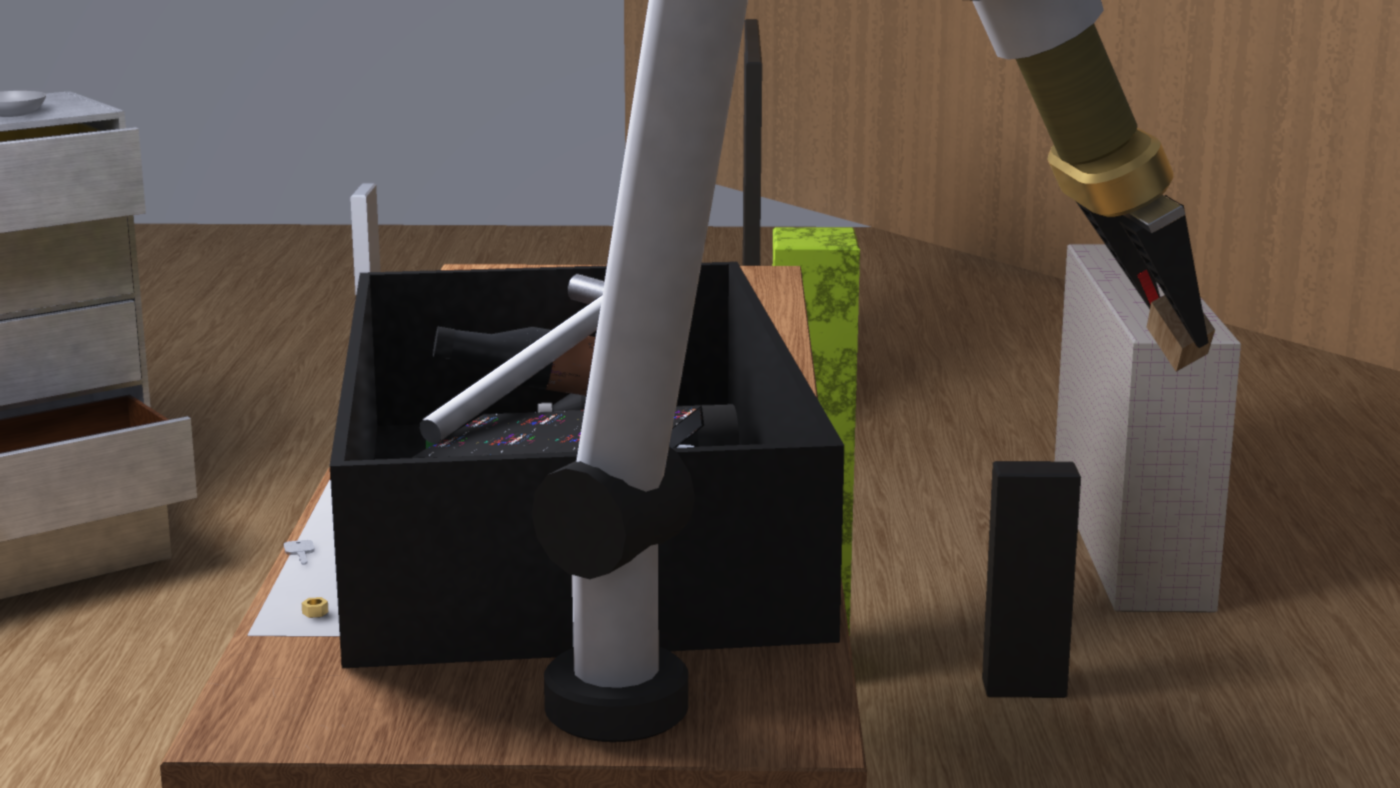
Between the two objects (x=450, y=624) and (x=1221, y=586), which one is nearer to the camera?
(x=450, y=624)

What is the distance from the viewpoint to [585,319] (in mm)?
1983

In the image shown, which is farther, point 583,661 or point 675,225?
point 583,661

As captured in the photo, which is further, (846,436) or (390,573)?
(846,436)

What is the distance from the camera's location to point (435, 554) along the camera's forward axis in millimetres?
1551

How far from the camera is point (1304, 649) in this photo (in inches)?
132.15

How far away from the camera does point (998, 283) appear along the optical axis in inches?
223.44

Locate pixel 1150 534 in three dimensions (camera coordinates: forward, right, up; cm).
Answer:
(345.4, 78.3, -24.4)

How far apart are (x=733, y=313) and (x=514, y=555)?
608 millimetres

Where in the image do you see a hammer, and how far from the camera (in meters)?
(520, 364), 1.902 meters

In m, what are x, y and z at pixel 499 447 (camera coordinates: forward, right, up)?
(1.767, -0.178, -0.048)

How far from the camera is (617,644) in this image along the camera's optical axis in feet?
4.759

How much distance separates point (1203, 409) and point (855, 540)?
2.471 feet

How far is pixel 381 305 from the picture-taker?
208.8cm

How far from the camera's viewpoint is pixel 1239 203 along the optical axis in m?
5.169

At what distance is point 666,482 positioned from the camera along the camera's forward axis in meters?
1.439

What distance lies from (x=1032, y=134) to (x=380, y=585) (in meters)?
4.424

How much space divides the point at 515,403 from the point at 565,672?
0.690 m

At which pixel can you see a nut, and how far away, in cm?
(315, 607), 165.9 cm
